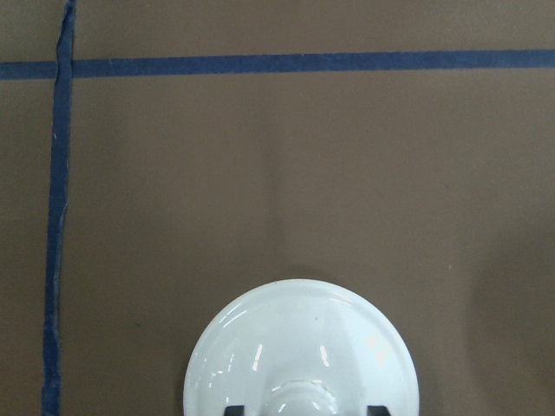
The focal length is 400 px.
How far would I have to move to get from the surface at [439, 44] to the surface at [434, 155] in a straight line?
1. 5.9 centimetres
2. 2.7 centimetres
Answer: 1.
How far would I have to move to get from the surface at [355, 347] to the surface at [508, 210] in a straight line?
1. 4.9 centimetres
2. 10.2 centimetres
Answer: 2.
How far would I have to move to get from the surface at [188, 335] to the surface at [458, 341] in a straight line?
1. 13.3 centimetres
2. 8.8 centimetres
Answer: 1.
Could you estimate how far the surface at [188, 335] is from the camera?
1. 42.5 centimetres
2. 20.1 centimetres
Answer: 2.
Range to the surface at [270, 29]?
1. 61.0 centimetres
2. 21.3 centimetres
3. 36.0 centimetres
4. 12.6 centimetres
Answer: 2.
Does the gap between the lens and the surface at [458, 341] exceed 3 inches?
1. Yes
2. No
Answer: 1.
